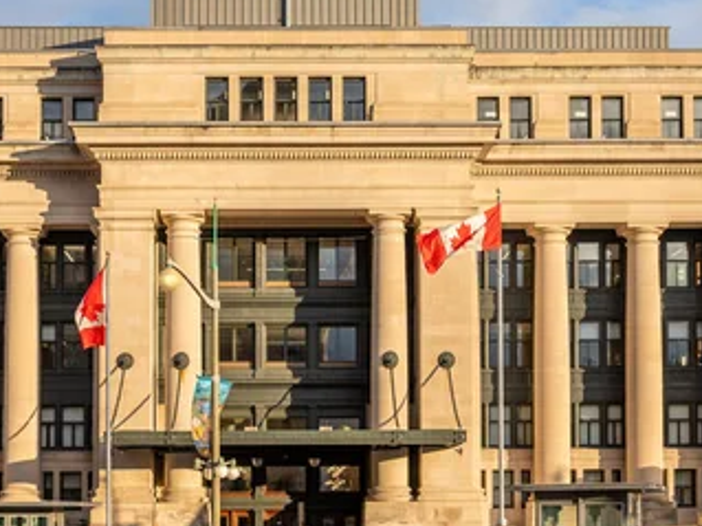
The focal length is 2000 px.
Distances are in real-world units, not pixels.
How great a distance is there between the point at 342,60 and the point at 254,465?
16.3m

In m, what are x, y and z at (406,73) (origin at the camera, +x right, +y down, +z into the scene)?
(2.14, -7.38, 78.12)

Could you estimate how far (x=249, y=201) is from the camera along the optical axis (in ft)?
254

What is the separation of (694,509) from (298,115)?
22241 mm

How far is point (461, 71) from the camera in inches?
3080

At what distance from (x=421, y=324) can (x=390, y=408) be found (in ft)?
11.2

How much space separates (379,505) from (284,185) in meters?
12.7

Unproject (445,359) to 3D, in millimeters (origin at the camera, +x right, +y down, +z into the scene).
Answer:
(3570, 3658, 76095)

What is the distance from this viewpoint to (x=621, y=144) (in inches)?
3156

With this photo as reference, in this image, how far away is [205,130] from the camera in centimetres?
7699

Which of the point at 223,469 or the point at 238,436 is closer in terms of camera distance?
the point at 223,469

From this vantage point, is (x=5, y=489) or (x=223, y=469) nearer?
(x=223, y=469)

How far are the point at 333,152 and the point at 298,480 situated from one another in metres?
13.1

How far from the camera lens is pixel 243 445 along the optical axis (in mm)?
75293

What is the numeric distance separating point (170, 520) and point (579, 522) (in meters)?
16.4

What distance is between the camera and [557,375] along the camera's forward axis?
263ft

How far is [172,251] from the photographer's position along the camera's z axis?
77640 mm

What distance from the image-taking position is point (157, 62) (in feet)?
255

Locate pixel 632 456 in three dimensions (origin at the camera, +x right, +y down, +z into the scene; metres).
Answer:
(11.17, 7.68, 80.36)

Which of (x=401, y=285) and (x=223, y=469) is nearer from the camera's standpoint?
(x=223, y=469)

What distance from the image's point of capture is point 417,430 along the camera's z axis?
75.7 metres
